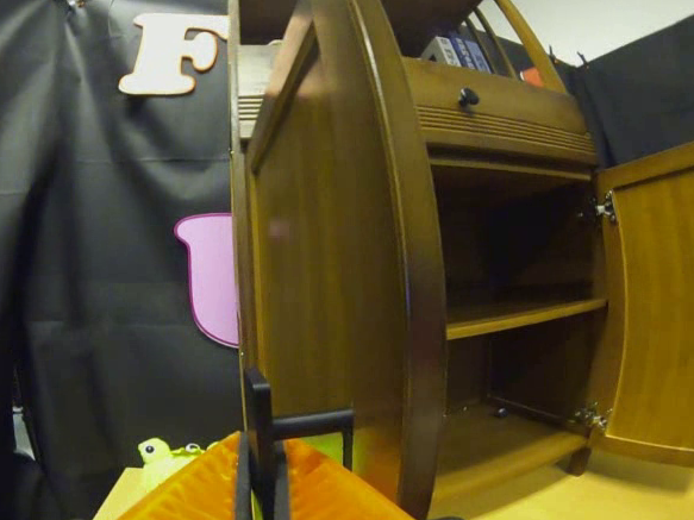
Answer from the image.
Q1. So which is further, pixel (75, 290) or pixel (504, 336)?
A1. pixel (504, 336)

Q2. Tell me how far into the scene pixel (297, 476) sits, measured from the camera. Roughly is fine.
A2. 10 cm

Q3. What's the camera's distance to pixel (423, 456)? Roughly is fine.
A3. 12 cm

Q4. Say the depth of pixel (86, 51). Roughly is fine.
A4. 61 cm

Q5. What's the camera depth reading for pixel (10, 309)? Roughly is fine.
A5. 38 cm

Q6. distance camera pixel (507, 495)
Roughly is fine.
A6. 42 cm

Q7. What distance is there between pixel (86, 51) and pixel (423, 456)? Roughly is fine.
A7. 102 cm

